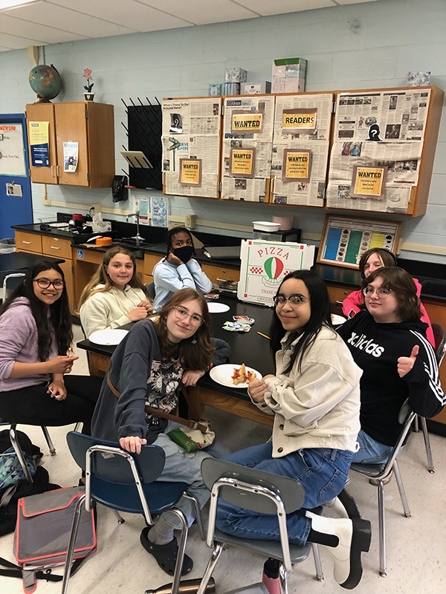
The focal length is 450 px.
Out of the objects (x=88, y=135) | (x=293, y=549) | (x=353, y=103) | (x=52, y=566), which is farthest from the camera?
(x=88, y=135)

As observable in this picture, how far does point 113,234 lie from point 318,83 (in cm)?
253

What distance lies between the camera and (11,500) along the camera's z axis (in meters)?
2.12

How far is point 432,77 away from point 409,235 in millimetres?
1065

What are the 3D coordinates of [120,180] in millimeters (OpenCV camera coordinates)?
(-1082, -1231, 4762)

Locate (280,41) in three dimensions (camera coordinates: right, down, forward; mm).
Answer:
(457, -2027, 3596)

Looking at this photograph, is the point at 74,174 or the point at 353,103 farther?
the point at 74,174

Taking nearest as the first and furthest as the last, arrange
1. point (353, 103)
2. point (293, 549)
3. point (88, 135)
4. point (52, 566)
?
1. point (293, 549)
2. point (52, 566)
3. point (353, 103)
4. point (88, 135)

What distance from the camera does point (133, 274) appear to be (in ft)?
8.65

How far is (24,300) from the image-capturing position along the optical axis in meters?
2.12

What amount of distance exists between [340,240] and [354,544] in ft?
8.13

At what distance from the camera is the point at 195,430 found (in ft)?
6.13

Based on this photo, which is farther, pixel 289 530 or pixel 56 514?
pixel 56 514

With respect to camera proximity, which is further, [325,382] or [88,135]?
[88,135]

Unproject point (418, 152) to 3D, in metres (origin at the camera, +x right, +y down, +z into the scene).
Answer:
(1.25, -0.92, 2.88)

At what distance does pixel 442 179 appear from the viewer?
3.16 m

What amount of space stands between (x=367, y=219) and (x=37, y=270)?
2.43 metres

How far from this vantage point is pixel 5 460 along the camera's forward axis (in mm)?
2203

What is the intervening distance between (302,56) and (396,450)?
3000 mm

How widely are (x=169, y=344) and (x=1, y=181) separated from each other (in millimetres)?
5109

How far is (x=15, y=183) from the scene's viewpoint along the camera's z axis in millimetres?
5750

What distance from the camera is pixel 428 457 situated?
103 inches

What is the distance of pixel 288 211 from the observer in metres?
3.85
